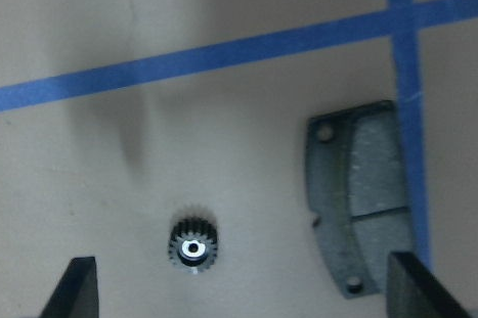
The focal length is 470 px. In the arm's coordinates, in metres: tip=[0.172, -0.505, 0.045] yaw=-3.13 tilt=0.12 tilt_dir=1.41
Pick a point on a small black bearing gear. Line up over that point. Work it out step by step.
Small black bearing gear: pixel (193, 236)
Going straight down, the gripper lands at: (233, 202)
Offset right in the image ≈ -0.018 m
Offset up in the image ≈ -0.013 m
Image right, in the arm's axes = (cos(yaw), sin(yaw)) = (cos(-3.13), sin(-3.13)) = (-1.000, -0.012)
Image up, in the arm's axes = (-sin(yaw), cos(yaw)) = (0.012, -1.000)
Move = offset right × image right + offset up × image up = -0.018 × (-1.000, -0.012) + (-0.013) × (0.012, -1.000) = (0.018, 0.013) m
Goal = tip + move = (0.172, -0.505) + (0.018, 0.013) = (0.190, -0.492) m
Distance to move = √(0.018² + 0.013²) = 0.022 m
Already lined up (within 0.02 m)? 0.022 ≥ 0.02, so no
